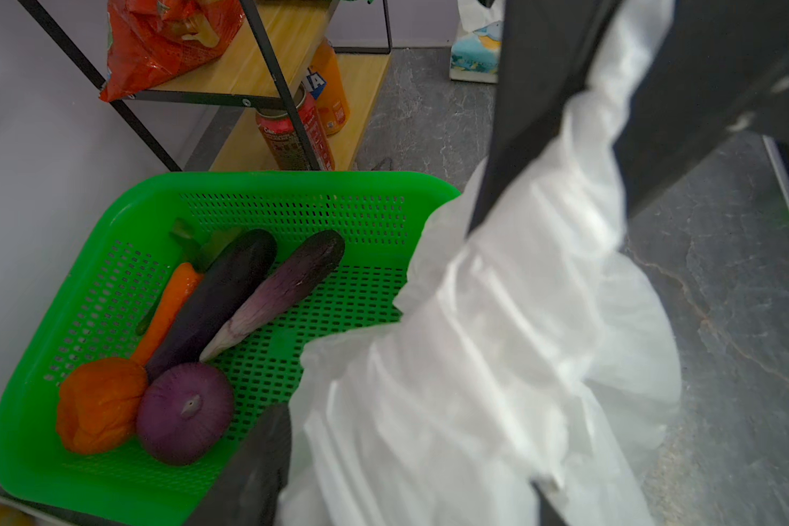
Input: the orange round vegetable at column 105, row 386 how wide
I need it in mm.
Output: about 61 mm
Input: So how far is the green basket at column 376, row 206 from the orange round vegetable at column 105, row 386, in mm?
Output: about 267 mm
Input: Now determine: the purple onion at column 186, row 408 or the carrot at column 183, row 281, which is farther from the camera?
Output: the carrot
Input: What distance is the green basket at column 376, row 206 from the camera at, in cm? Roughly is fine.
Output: about 34 cm
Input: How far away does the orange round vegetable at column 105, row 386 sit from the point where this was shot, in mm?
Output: about 292 mm
